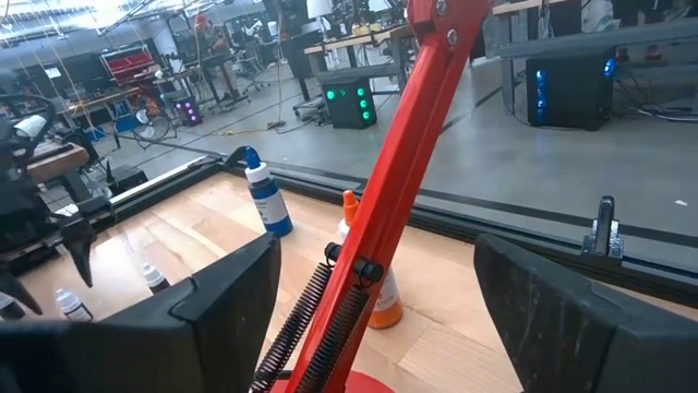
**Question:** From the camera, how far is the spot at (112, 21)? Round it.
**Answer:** About 12 ft.

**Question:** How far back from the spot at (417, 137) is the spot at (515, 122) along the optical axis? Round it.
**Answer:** About 9 ft.

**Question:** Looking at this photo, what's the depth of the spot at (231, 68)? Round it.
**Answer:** About 14 ft.

